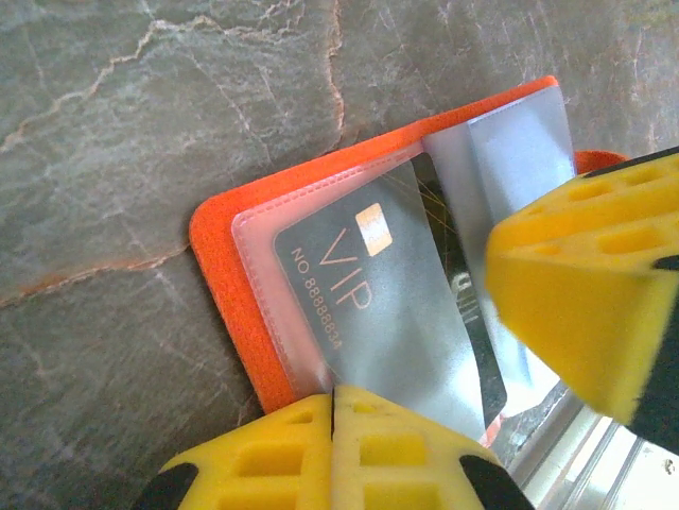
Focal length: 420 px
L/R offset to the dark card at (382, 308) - Right: 1 centimetre
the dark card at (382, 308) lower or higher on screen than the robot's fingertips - Higher
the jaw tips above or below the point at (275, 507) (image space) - Above
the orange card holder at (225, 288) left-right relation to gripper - Left
